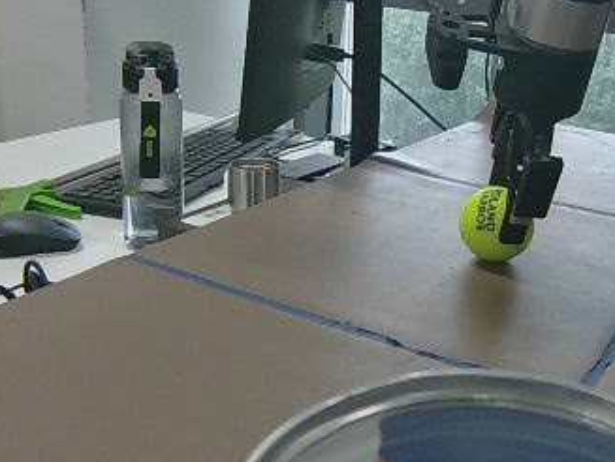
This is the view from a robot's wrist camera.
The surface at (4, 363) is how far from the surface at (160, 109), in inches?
19.5 in
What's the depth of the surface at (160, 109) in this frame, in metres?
Around 1.034 m.
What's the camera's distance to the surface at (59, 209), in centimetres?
It's about 118.7 cm away.
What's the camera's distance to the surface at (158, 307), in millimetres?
Somewhere near 681 mm.
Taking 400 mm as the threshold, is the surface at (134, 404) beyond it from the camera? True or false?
true
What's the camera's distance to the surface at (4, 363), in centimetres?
It's roughly 59.4 cm from the lens.
